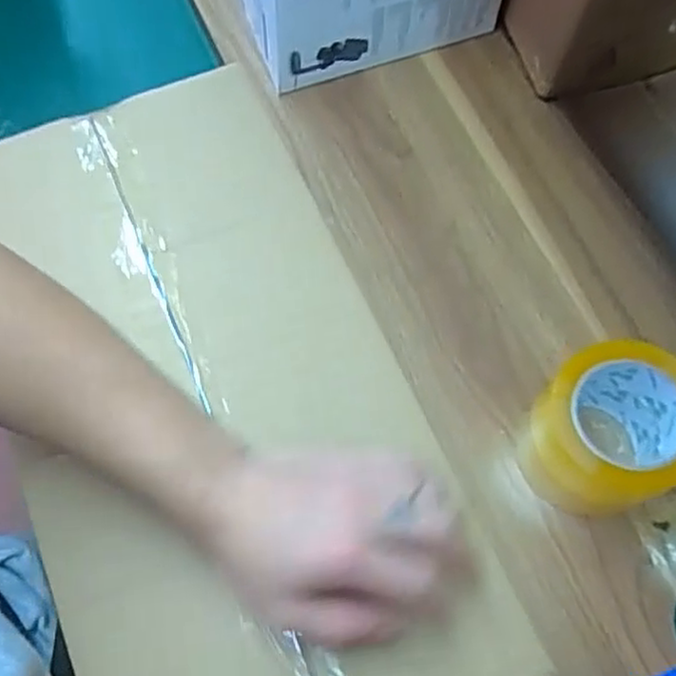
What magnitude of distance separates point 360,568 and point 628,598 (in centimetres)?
29.5

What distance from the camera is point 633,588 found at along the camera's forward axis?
541mm

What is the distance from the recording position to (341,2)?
2.199 ft

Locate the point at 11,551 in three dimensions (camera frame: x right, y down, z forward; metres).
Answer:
(-0.236, 0.155, 0.477)

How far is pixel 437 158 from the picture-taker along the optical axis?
2.366 ft

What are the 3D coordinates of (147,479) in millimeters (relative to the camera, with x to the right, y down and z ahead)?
(-98, 73, 347)

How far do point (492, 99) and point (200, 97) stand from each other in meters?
0.34

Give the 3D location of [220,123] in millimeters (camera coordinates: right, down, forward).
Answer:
(-89, -154, 529)

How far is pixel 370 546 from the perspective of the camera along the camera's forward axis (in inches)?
13.62

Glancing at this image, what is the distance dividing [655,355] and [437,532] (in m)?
0.25

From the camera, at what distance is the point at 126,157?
53.1 cm

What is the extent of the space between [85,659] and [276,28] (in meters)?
0.57

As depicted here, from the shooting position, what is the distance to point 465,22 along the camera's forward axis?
737 millimetres

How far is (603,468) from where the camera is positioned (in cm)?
52.4

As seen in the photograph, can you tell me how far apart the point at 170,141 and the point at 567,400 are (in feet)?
1.14

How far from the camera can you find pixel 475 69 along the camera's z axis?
0.76 m

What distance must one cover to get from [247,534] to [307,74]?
0.52m

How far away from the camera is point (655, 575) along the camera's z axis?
0.55 metres
